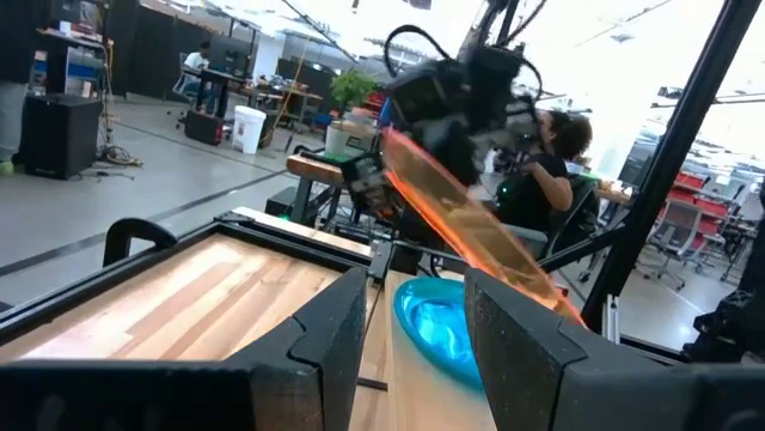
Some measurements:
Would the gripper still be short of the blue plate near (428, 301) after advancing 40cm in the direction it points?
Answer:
No.
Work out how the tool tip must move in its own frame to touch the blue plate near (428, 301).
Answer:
2.9cm right, then 13.6cm down, then 21.1cm forward.
